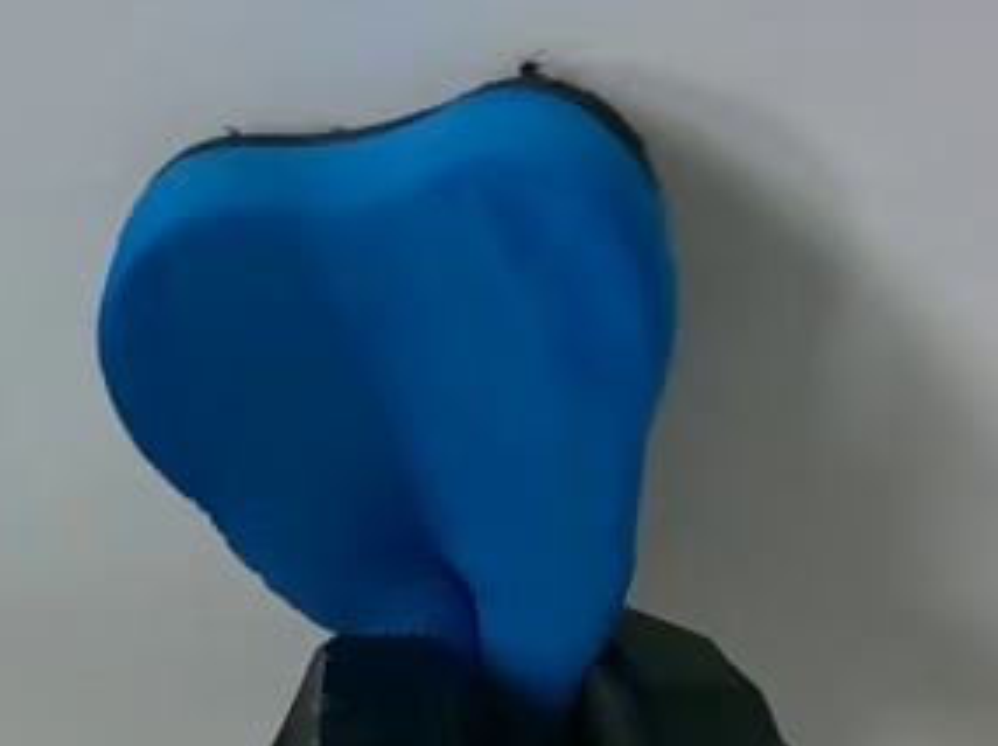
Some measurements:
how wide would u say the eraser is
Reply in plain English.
To grasp the eraser, the gripper must open about 33 millimetres.
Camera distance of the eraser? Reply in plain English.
From the viewpoint of this photo, the eraser is 80 millimetres away.
